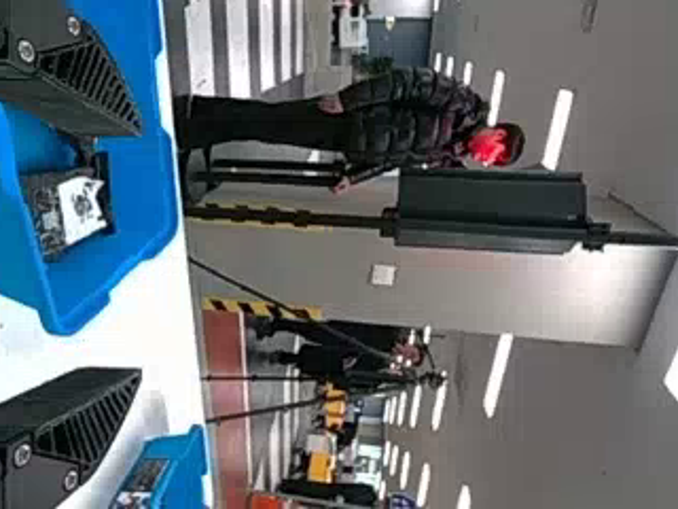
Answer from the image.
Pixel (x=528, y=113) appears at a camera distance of 5.08 meters.
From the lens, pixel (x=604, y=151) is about 3.48 meters away.
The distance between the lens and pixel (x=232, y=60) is 3.23 meters.
